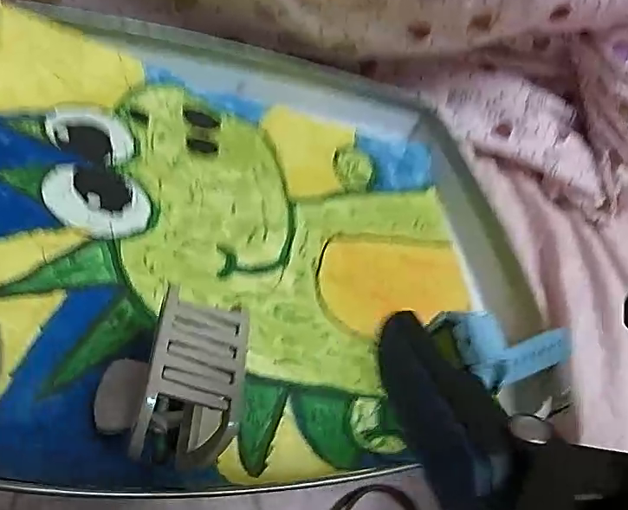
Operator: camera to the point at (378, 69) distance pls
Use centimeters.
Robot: Close to 41.9 centimeters.
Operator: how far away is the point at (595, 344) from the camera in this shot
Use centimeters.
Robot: 35.3 centimeters from the camera.
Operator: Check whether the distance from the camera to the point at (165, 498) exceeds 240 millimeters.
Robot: No.
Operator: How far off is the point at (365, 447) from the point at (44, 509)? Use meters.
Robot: I'd say 0.135 meters.
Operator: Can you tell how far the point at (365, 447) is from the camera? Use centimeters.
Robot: Somewhere near 22.7 centimeters.
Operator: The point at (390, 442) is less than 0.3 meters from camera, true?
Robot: Yes.
